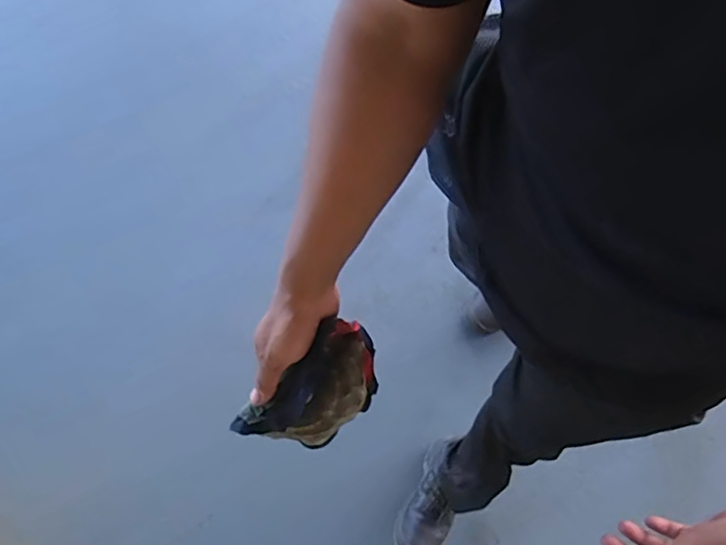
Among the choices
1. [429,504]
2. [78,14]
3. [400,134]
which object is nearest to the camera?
[400,134]

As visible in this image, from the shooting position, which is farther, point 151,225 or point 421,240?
point 151,225

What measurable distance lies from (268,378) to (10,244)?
139.5 cm

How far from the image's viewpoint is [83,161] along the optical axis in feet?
5.51

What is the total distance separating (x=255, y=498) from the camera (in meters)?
1.30

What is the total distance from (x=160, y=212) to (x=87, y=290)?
0.31m

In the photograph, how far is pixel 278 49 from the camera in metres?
1.72

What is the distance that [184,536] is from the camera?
1.29 m

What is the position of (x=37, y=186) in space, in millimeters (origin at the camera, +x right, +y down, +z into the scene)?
(-896, -233, 1648)

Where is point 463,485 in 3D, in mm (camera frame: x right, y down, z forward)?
(193, 409, 1060)

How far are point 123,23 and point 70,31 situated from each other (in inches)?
5.66

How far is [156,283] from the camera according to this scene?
1.75 meters

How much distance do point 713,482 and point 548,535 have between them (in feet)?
1.26

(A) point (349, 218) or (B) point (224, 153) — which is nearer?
(A) point (349, 218)

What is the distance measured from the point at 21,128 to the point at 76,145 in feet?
0.44

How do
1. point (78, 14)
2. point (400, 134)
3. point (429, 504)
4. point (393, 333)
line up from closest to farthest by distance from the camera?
point (400, 134), point (429, 504), point (393, 333), point (78, 14)

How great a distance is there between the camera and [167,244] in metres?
1.76

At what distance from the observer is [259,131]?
1771 millimetres

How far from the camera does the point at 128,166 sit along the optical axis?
1.71 metres

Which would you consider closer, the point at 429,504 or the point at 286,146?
the point at 429,504

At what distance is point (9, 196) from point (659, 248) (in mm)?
1717

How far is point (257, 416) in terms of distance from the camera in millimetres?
574

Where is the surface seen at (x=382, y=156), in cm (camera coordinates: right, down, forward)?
(1.6, -9.0, 45.3)
